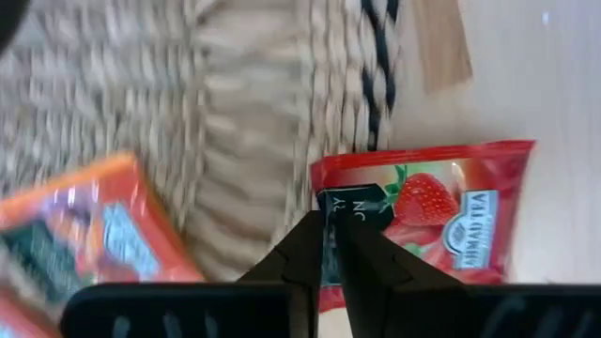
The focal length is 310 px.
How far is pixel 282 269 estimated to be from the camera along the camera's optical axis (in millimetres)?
64

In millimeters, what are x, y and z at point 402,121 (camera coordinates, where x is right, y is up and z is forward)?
(33, 16, 100)

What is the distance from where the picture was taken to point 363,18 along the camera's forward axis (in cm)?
8.9

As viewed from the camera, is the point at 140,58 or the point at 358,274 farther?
the point at 140,58

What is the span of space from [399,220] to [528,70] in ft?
0.20

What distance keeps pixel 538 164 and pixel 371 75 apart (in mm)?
65

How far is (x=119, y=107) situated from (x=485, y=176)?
0.413 ft

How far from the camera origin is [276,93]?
99 millimetres

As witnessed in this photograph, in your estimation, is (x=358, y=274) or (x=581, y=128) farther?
(x=581, y=128)

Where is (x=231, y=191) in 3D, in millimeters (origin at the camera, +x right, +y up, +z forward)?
(-26, -7, 113)

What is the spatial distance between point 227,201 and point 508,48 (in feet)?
0.34

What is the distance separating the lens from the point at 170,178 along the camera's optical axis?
11.3 centimetres

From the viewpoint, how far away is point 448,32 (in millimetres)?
90

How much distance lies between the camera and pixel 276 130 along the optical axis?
104 millimetres

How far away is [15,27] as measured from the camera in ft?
0.32

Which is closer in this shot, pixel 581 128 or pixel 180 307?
pixel 180 307

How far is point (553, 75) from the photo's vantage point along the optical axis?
0.301 ft

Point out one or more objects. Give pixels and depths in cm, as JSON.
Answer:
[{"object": "red strawberry tea sachet", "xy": [424, 218], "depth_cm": 10.4}]
